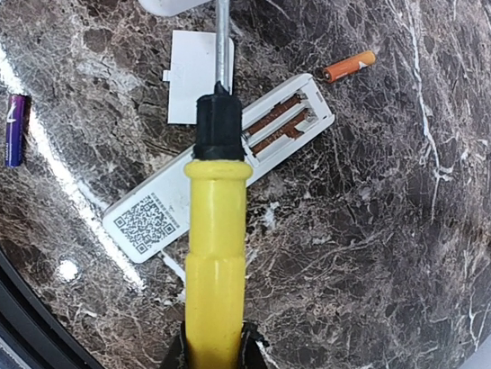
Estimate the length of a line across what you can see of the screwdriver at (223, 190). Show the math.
Physical size ≈ 1.5 cm
Edges: (191, 190), (246, 190)
Apparent size = 246 - 191 = 55 px
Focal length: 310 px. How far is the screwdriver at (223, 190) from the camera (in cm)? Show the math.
Distance = focal length · physical size / apparent size = 310 · 1.5 / 55 = 8.5 cm
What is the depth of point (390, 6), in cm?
18.3
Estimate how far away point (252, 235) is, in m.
0.203
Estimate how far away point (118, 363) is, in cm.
20.9
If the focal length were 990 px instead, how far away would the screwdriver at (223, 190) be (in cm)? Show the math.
Distance = focal length · physical size / apparent size = 990 · 1.5 / 55 = 27.0 cm
